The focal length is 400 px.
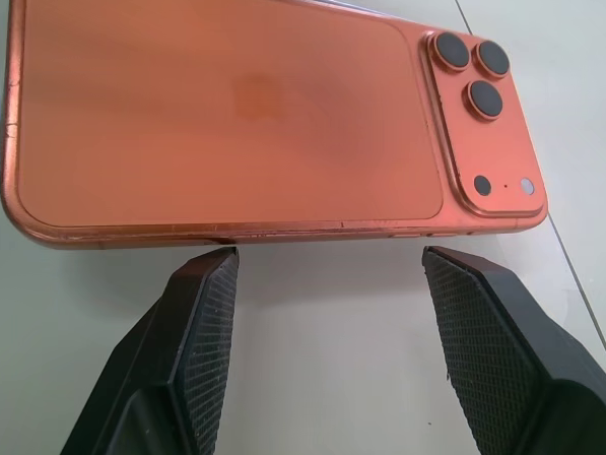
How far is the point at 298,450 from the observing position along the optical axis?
105 mm

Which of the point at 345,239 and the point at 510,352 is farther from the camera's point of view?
the point at 345,239

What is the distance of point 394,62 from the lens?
14.1 centimetres

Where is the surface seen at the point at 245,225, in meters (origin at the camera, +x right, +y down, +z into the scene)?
(-0.014, 0.000, 0.097)

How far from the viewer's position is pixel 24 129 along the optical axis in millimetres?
87

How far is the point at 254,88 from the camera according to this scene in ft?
0.366

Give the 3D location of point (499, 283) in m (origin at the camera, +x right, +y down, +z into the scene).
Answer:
(0.036, 0.010, 0.073)

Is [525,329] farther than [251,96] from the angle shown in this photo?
No

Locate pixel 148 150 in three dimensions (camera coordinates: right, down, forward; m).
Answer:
(-0.036, -0.018, 0.094)

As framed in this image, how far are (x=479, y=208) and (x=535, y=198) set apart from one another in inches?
1.19

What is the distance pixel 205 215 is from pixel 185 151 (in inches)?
0.67

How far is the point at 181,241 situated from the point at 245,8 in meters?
0.073

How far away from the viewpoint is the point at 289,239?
0.103m

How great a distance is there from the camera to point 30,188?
83mm

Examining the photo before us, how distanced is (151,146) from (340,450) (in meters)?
0.095

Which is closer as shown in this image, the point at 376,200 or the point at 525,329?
the point at 525,329

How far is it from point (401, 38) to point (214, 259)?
0.109 meters

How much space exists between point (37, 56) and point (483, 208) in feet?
0.431

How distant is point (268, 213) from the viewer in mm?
100

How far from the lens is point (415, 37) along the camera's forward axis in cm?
14.8

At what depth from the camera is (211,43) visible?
0.364 feet
